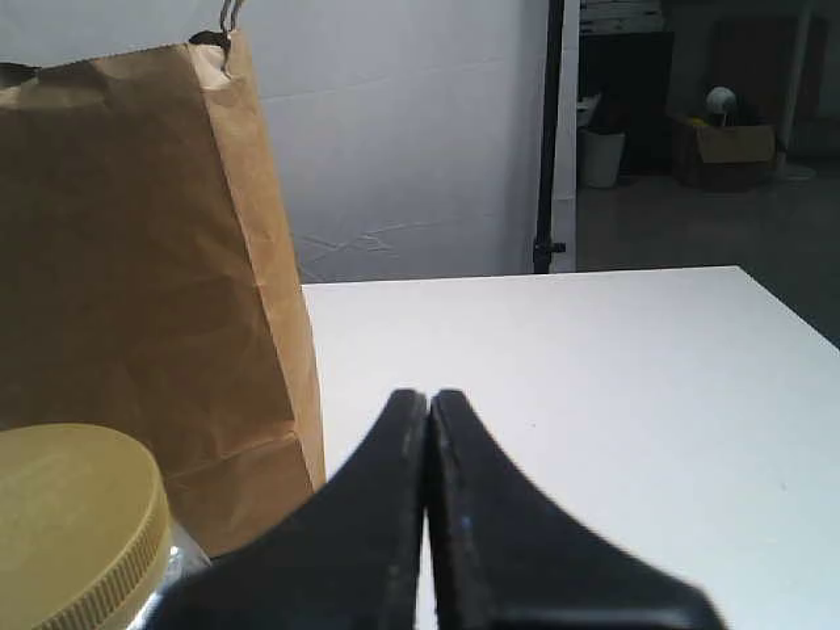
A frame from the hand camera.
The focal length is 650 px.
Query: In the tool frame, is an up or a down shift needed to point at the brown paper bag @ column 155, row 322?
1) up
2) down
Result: 2
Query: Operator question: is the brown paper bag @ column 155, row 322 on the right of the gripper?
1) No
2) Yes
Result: 1
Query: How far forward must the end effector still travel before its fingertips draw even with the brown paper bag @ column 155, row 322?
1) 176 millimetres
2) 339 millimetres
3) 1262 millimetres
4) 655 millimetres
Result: 1
